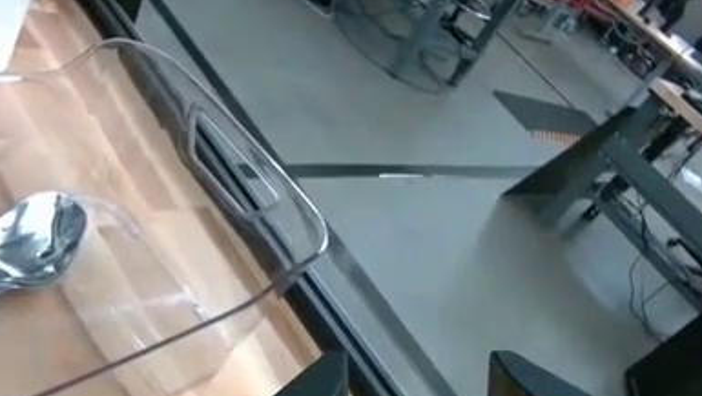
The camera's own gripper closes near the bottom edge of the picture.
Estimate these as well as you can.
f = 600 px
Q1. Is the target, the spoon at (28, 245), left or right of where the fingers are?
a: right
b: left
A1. b

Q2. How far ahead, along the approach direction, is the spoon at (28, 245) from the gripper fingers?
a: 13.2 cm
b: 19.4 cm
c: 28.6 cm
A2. b

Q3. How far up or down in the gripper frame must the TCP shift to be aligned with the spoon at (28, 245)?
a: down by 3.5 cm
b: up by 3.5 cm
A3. a

